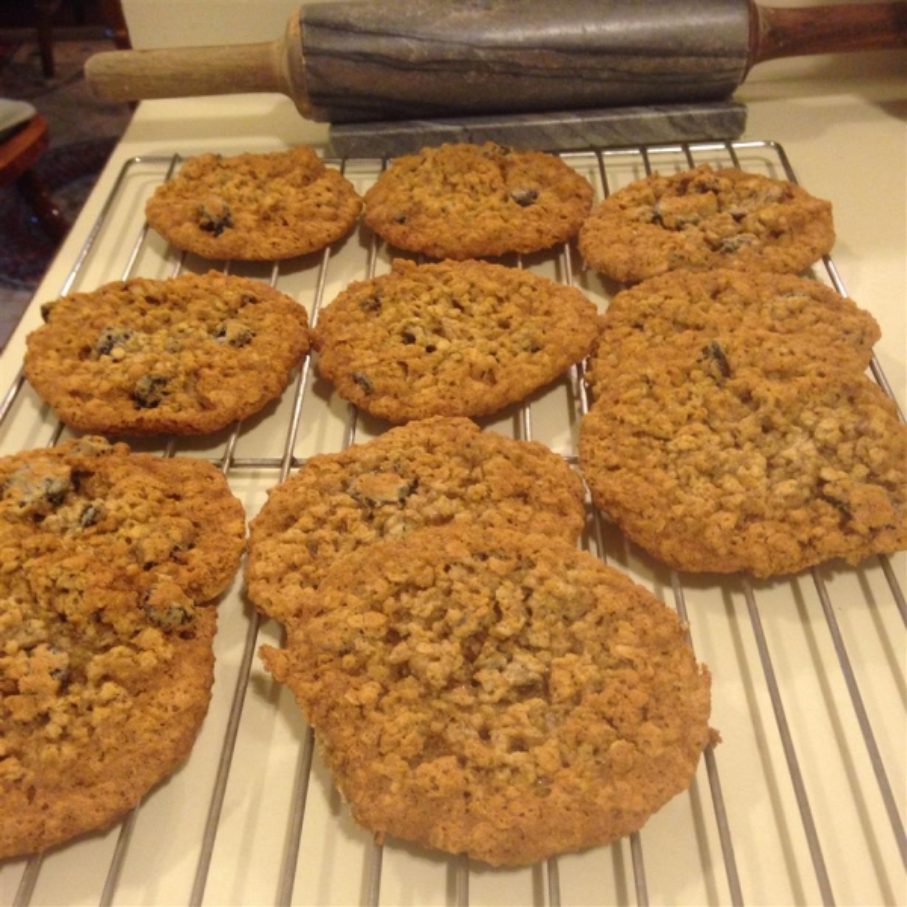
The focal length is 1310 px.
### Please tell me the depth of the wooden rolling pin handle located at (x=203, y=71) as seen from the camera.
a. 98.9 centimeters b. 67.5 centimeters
b.

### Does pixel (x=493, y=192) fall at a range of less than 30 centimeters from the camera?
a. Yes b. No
b.

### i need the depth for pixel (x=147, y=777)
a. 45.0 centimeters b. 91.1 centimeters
a.

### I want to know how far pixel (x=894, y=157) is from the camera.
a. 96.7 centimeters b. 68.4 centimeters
b.

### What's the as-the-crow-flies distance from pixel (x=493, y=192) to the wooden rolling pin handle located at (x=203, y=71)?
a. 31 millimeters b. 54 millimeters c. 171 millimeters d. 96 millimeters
c.

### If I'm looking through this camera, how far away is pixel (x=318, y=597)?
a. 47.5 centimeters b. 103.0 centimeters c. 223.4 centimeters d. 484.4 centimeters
a.

